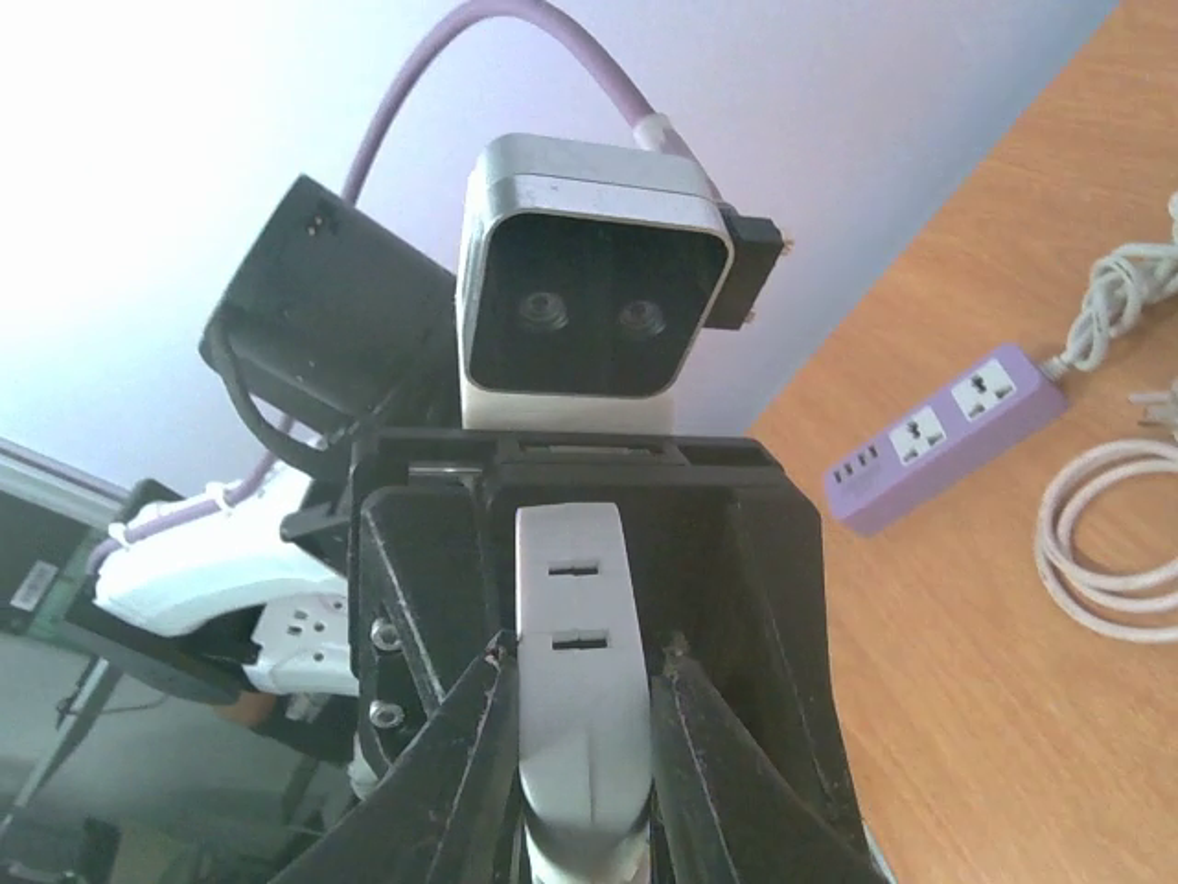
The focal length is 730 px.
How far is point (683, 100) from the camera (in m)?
0.598
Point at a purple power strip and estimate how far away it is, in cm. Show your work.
Position in the image: (1004, 400)
Opposite edges: (836, 519), (1040, 373)
Apparent size = sqrt((1040 - 836)^2 + (519 - 373)^2) = 251 px
Actual size ≈ 15.5 cm
Depth = focal length * actual size / apparent size = 730 * 15.5 / 251 = 45.1 cm
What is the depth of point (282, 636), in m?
0.435
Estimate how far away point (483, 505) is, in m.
0.138
